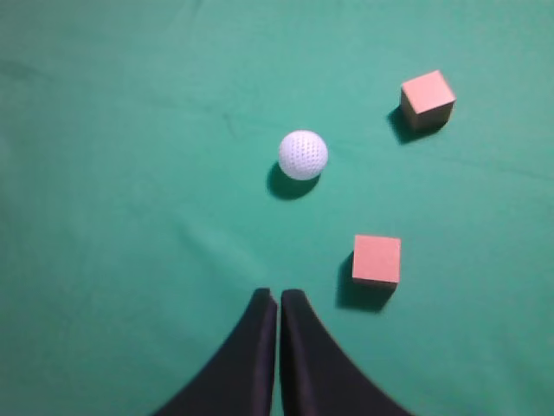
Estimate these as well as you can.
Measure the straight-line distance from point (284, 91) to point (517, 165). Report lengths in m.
My estimate is 0.206 metres.
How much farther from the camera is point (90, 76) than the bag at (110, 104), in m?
I'd need a view that shows the bag, and this one doesn't.
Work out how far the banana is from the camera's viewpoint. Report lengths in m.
I don't see the banana anywhere in the frame.
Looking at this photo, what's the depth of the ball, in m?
Around 0.330 metres.
